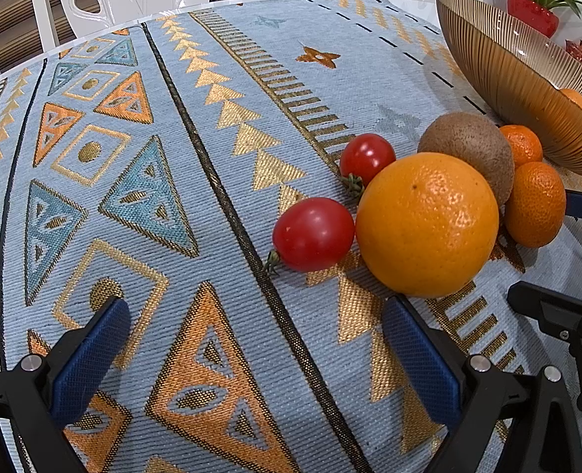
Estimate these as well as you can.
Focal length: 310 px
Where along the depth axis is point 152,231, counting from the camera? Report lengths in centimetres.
Approx. 13.1 cm.
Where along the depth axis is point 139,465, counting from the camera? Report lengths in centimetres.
Approx. 7.8 cm.
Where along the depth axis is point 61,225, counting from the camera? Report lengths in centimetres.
Approx. 12.6 cm.
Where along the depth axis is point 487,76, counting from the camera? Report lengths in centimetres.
Approx. 16.5 cm.
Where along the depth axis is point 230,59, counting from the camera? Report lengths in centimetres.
Approx. 21.9 cm.
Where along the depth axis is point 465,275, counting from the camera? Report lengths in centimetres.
Approx. 9.7 cm.
